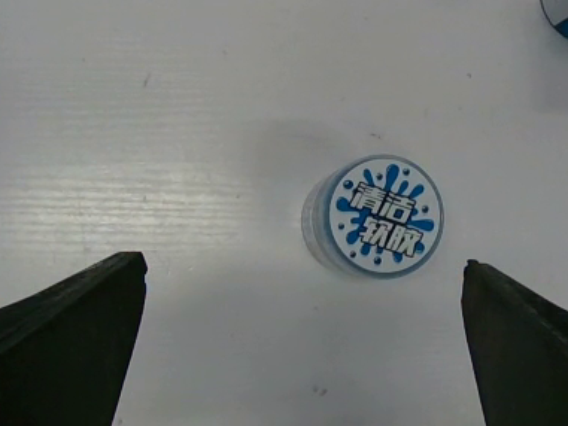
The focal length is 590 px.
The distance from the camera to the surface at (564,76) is 38.5 cm.
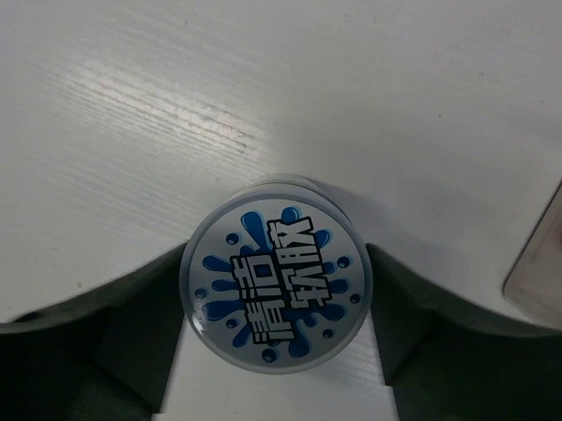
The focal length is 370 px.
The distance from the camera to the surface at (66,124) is 18.1 cm.
